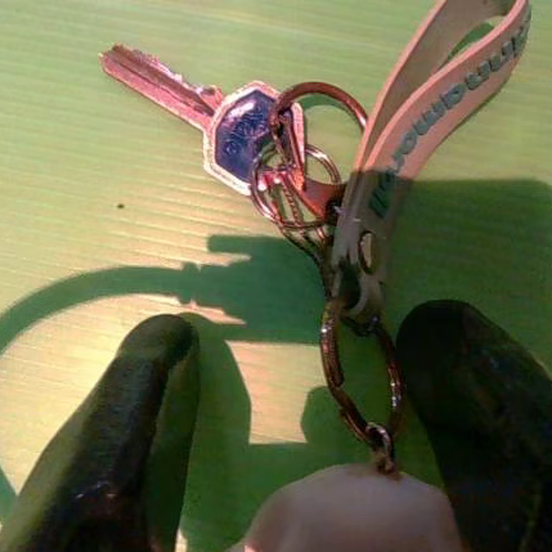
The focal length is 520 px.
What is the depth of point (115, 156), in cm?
11.2
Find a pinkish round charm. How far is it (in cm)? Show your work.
Pixel: (340, 542)
Edges: (241, 540), (461, 540)
Span in the image = 461 - 241 = 220 px
Physical span: about 3.6 cm
Distance = focal length * physical span / span in the image = 520 * 3.6 / 220 = 8.5 cm
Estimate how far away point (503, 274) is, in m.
0.105
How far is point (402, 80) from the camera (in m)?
0.093
